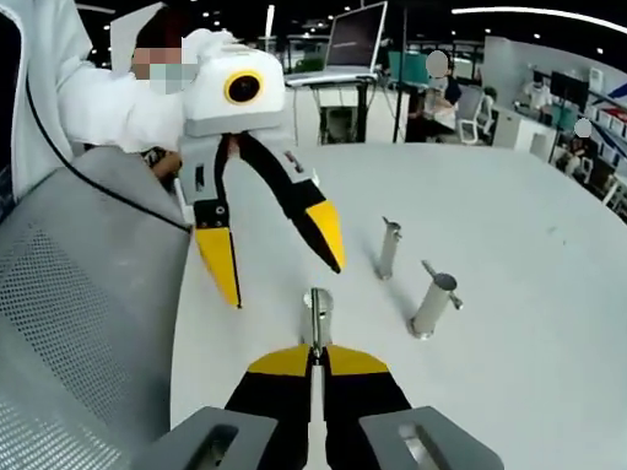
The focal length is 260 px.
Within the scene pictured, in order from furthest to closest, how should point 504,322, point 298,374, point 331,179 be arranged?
point 331,179 > point 504,322 > point 298,374

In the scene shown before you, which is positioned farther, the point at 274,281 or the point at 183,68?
the point at 274,281

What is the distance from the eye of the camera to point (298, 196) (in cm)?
17.8

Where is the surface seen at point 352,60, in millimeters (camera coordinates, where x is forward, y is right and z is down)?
(684, 129, -547)

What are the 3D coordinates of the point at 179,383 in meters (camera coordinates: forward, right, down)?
(0.165, -0.106, 0.120)

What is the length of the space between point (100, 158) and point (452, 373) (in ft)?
1.358

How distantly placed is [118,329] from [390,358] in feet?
0.828

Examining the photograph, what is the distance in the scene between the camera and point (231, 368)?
182 millimetres

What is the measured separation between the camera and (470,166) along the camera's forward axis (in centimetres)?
55.1

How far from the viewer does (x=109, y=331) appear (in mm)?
178

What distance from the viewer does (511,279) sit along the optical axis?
252mm

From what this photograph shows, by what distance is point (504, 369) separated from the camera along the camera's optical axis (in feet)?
0.537

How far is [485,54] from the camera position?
3380 millimetres

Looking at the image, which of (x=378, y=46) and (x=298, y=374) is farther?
(x=378, y=46)

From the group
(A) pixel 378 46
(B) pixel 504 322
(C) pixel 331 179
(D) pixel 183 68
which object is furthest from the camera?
(A) pixel 378 46

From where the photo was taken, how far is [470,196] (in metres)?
0.418

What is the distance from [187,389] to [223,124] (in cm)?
20.6

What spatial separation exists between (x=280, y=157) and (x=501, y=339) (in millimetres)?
262

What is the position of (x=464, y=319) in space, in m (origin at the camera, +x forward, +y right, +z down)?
(0.215, 0.148, 0.082)

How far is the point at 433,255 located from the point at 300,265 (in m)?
0.161

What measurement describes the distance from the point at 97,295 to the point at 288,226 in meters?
0.246

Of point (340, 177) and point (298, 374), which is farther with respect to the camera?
point (340, 177)

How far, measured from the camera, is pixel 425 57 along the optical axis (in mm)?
1408
